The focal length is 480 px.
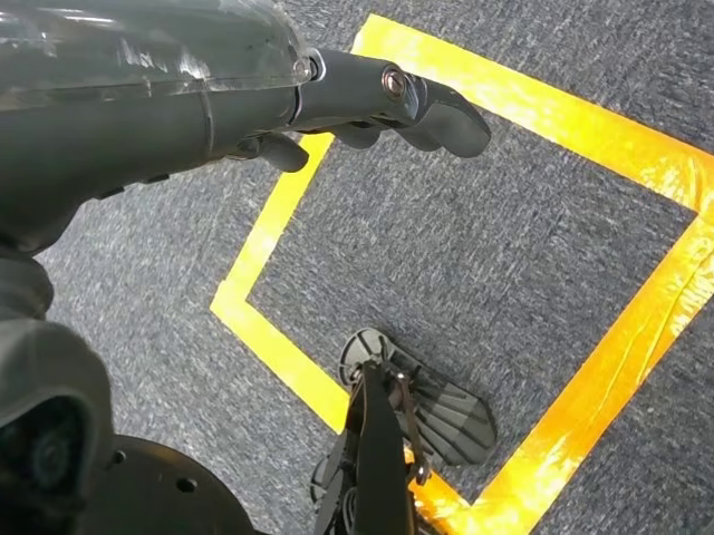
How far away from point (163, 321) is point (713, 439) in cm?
116.5

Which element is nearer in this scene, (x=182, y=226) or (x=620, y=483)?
(x=620, y=483)

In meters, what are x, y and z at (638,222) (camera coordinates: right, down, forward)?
(0.432, -0.069, 0.728)

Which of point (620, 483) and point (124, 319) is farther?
point (124, 319)

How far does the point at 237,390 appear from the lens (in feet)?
3.697

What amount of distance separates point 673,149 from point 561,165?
157 millimetres

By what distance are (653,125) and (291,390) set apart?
2.743 ft

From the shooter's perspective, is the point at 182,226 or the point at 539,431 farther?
the point at 182,226

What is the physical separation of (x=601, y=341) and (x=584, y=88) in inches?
16.14

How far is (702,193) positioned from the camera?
0.692 metres

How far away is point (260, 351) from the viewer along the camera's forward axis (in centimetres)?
109.2

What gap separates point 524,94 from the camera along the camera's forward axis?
824 millimetres

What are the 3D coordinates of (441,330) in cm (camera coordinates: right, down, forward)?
(15.2, 11.4, 86.7)

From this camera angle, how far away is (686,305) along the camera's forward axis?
0.691 metres

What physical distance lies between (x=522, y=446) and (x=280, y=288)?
1.866 feet

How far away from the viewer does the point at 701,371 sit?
2.222 feet

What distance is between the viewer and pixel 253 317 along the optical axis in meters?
1.101

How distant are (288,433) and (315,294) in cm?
32.1

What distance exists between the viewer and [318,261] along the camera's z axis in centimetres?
100.3

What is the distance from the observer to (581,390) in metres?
0.751

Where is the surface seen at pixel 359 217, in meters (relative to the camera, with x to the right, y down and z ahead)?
(0.006, -0.099, 0.963)
